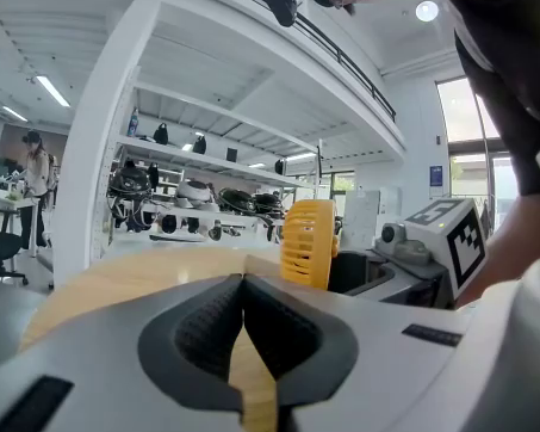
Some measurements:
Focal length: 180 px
> Can you see whether point (237, 192) or point (75, 196) is farther from the camera?
a) point (237, 192)
b) point (75, 196)
a
> what is distance of point (383, 121) to the camera
a) 1.363 meters
b) 2.809 meters
b
> Quick one: how much further out is point (81, 143) than point (98, 295)?
a) 0.483 meters
b) 0.309 meters
a
> Which is farther out, point (154, 203) or point (335, 26)?
a) point (335, 26)
b) point (154, 203)
a
> dist point (383, 121) to point (154, 203)?
a) 2.210 meters
b) 6.334 meters
c) 3.741 meters
d) 10.725 meters
c
